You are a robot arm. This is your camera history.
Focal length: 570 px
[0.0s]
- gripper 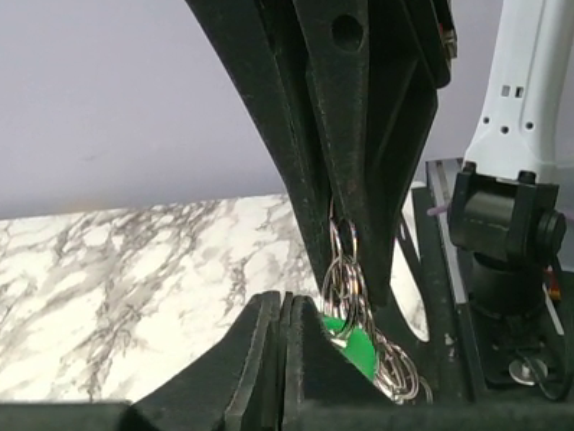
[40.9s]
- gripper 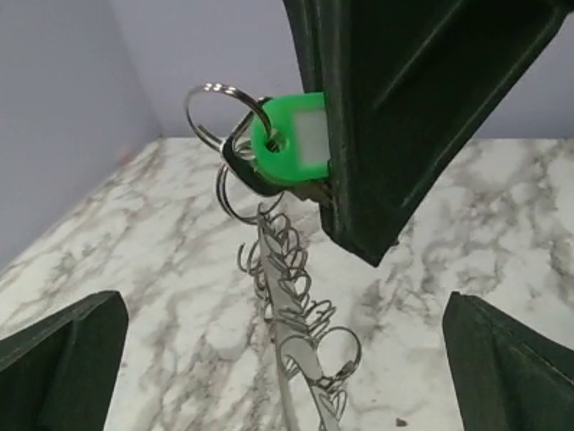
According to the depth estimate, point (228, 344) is 21 inches from the camera.
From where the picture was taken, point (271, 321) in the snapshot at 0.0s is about 5 inches away.
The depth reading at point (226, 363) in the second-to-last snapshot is 4 inches.
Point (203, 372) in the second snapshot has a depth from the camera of 20 inches.
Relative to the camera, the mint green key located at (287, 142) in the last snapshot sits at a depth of 6 inches.
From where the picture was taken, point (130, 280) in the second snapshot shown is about 26 inches away.
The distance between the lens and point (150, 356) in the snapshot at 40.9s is 22 inches.
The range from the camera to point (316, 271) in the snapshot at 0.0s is 7 inches.
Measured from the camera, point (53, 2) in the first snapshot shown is 29 inches away.
